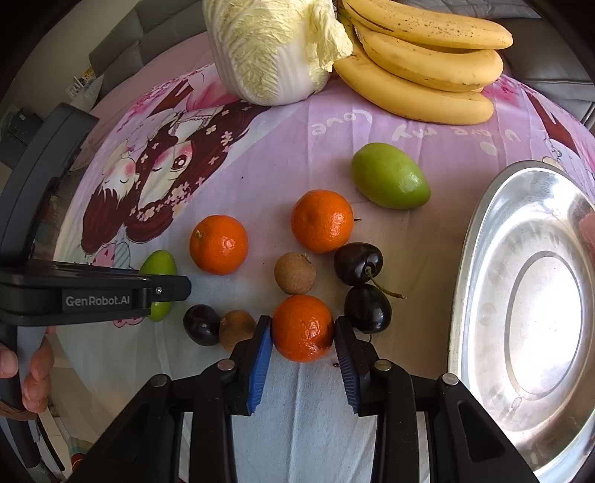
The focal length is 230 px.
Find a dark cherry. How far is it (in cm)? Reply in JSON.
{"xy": [367, 308], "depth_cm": 11.2}
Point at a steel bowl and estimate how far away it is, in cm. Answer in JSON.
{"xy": [469, 260], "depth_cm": 9.1}
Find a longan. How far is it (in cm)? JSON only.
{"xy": [237, 329], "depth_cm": 12.4}
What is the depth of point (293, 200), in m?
0.157
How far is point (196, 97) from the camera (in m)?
0.244
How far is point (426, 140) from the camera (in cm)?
14.7
